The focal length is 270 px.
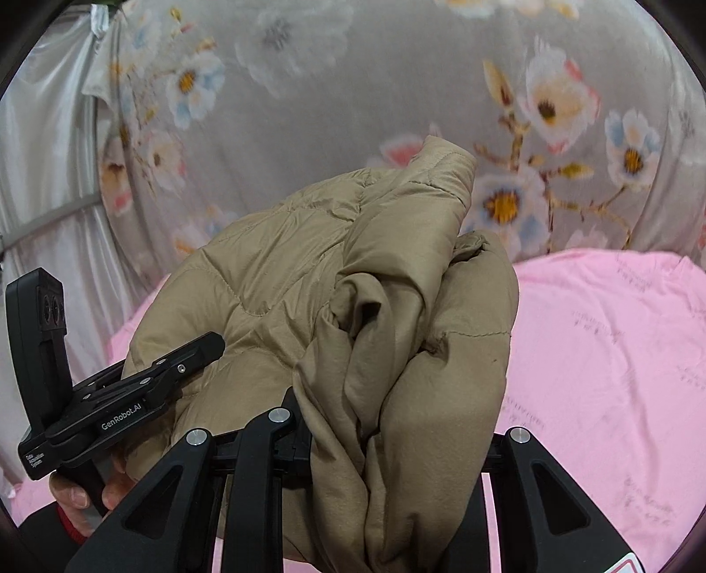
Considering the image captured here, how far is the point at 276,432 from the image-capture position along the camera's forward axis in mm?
74

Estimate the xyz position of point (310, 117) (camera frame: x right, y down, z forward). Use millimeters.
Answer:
(-72, -288, 369)

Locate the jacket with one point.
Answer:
(397, 309)

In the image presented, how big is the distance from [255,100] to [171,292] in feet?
1.261

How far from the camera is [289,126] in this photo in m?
0.383

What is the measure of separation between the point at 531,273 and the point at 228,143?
61.6 cm

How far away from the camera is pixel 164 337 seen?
15.2 cm

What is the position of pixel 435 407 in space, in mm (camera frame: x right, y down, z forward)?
(22, 30, 68)

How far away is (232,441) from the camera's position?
2.88 inches

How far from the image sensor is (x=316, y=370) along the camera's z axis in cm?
8.6

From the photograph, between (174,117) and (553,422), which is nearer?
(553,422)

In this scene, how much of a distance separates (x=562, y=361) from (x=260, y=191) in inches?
22.37

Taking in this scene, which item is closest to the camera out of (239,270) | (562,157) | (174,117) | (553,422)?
(239,270)

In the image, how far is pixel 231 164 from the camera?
0.443 m

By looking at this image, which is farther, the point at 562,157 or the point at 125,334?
the point at 125,334

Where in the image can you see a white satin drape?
[40, 176]

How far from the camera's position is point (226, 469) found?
0.064 metres

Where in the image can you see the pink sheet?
(617, 353)

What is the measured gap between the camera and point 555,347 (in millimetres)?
294

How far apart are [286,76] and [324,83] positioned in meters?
0.067
